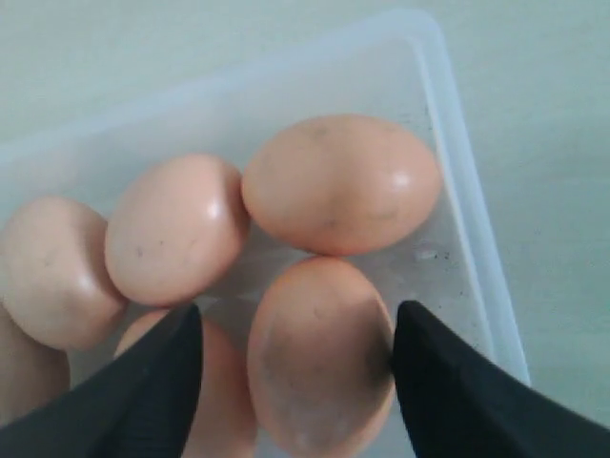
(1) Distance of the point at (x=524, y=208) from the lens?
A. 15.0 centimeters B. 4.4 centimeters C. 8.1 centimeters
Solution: A. 15.0 centimeters
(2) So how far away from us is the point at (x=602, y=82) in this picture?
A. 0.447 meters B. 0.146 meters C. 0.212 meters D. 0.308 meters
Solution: B. 0.146 meters
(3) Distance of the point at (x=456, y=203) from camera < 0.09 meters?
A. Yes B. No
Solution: B. No
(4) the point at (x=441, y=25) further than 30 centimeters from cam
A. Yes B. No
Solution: B. No
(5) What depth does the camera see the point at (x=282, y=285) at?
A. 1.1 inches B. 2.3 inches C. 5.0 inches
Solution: C. 5.0 inches
